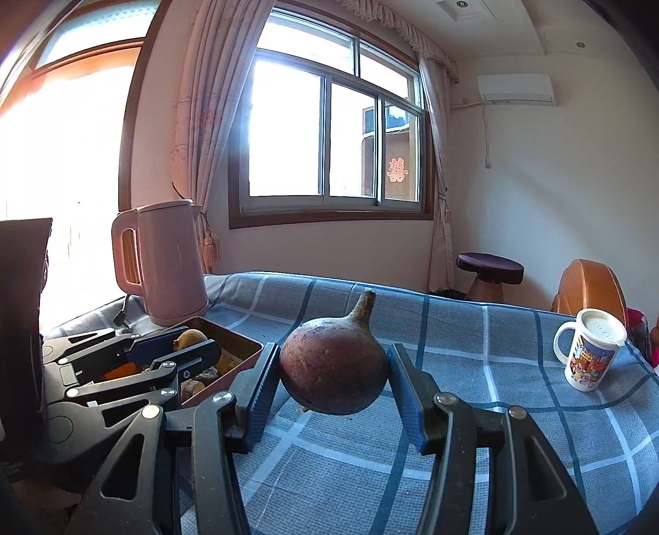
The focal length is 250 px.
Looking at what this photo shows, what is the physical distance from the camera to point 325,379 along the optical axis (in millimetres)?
91

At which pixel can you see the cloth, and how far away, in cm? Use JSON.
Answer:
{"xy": [474, 354], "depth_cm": 32.1}

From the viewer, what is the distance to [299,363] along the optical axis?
0.095 m

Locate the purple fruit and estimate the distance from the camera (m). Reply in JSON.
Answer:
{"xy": [334, 366], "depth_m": 0.092}

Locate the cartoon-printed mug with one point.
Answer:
(591, 350)

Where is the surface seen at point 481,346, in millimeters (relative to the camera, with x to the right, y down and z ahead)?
(224, 95, 326)

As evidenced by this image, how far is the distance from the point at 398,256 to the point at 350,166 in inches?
31.79

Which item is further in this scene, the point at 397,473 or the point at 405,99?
the point at 405,99

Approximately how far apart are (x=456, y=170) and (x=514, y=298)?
1.394 metres

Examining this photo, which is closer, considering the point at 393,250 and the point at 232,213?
the point at 232,213

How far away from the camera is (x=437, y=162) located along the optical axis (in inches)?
77.44

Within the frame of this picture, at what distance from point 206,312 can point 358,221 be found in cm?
133.3

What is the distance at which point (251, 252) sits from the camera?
1.233 metres

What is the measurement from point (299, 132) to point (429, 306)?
136.8 centimetres

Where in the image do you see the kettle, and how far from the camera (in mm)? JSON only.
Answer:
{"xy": [164, 264], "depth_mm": 383}

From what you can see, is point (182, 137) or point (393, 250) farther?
point (393, 250)

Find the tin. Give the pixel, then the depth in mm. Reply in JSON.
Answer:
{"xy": [243, 342], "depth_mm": 301}

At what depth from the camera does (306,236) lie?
1416mm

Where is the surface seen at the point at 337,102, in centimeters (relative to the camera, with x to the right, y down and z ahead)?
(3.9, -122.9, 140.0)

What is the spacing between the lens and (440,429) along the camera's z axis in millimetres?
64

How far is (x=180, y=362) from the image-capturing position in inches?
4.94

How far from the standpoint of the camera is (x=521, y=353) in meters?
0.299
